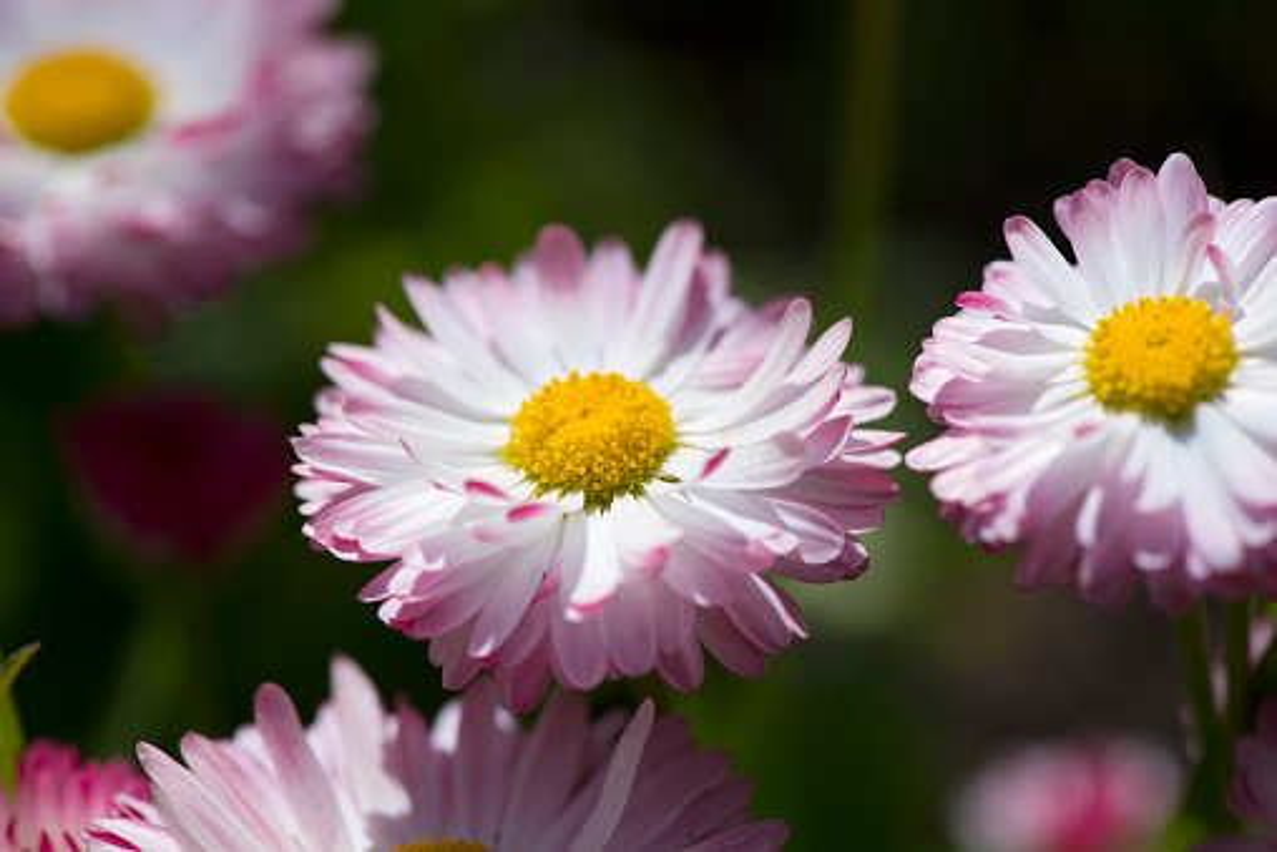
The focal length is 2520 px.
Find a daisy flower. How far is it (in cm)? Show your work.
Position in the image: (597, 468)
Endpoints: (300, 473), (893, 458)
Size in the image = sqrt((893 - 300)**2 + (473 - 458)**2) = 593 px
True size ~ 3.9 cm
Distance = focal length * true size / size in the image = 2520 * 3.9 / 593 = 16.6 cm
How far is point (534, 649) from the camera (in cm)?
15.6
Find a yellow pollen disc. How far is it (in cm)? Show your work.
Position in the image: (591, 438)
Endpoints: (506, 446), (672, 431)
Size in the image = sqrt((672 - 506)**2 + (446 - 431)**2) = 167 px
True size ~ 1.1 cm
Distance = focal length * true size / size in the image = 2520 * 1.1 / 167 = 16.6 cm
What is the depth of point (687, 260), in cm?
18.6
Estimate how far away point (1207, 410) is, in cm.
15.4
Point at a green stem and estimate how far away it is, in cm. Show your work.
Position in the image: (1207, 725)
Endpoints: (1197, 606), (1217, 835)
Size in the image = sqrt((1217 - 1197)**2 + (835 - 606)**2) = 230 px
True size ~ 1.5 cm
Distance = focal length * true size / size in the image = 2520 * 1.5 / 230 = 16.4 cm
